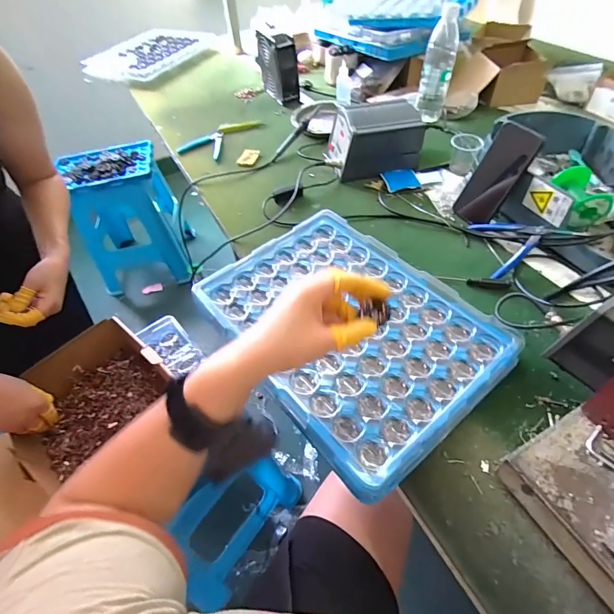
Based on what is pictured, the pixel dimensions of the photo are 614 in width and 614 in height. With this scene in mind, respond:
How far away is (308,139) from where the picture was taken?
0.883 metres

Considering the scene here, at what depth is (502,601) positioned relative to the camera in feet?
1.125

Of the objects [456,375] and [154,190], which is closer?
[456,375]

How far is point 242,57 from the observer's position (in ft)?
4.445

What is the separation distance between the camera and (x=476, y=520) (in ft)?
1.258

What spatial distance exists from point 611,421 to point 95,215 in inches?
68.92

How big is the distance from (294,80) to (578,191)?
723mm

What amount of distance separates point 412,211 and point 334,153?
237mm

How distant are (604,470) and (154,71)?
143.4 cm

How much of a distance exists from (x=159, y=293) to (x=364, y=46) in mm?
1259

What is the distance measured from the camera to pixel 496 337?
484mm

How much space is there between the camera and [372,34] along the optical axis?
36.99 inches

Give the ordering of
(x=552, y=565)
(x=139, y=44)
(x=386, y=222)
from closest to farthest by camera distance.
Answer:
(x=552, y=565) < (x=386, y=222) < (x=139, y=44)

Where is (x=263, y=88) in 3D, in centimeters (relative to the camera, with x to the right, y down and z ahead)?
(-12.7, -63.4, 111.4)

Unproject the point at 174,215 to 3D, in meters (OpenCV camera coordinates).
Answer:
(-0.602, -0.417, 1.747)

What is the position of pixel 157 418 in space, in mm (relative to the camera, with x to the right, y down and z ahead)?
(-137, 102, 352)

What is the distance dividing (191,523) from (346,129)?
2.628 feet

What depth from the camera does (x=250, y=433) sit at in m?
0.342

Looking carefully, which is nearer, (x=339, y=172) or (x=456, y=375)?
(x=456, y=375)

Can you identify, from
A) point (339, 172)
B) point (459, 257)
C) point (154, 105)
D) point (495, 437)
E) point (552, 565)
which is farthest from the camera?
point (154, 105)

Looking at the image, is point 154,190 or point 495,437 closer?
point 495,437

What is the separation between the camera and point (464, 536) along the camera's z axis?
37.8 cm

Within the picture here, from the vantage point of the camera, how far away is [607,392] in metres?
0.365
